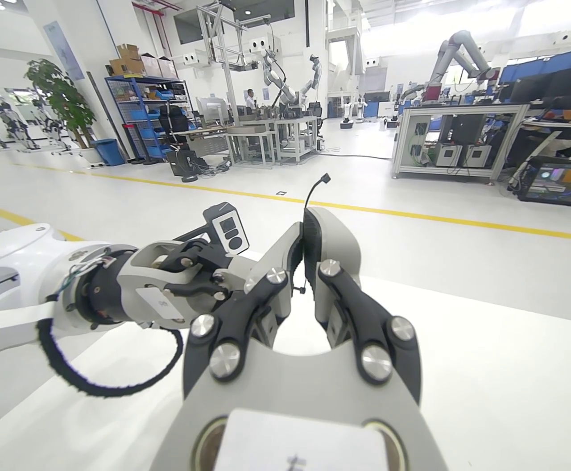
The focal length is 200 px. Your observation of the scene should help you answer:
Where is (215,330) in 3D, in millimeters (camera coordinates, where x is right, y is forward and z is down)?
(-30, 67, 37)

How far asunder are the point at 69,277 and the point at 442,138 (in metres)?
3.65

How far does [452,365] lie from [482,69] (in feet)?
11.26

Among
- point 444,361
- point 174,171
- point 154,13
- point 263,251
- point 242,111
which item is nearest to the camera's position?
point 444,361

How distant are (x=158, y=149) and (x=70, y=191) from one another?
64.90 inches

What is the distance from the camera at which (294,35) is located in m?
5.22

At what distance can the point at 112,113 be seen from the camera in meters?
3.94

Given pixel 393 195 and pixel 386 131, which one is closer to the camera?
pixel 393 195

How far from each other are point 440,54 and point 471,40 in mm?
408

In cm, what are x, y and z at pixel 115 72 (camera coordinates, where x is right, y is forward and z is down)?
(-348.6, 369.6, -274.9)

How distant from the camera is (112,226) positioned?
7.039 ft

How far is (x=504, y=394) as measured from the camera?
279 millimetres

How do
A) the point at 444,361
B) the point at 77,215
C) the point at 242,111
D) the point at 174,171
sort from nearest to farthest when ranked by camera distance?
the point at 444,361 < the point at 77,215 < the point at 174,171 < the point at 242,111

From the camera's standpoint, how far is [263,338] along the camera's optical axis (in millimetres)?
78

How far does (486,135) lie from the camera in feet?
8.47

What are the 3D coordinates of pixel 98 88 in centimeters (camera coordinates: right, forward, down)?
(-379.4, 368.5, -243.6)

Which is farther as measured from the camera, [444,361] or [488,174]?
[488,174]

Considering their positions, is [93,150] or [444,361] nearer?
[444,361]

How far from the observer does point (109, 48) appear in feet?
12.11

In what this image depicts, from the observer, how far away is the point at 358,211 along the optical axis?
7.125ft

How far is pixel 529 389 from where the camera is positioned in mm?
282

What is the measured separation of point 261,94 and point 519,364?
5.54 m

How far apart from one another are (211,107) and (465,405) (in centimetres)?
464.8
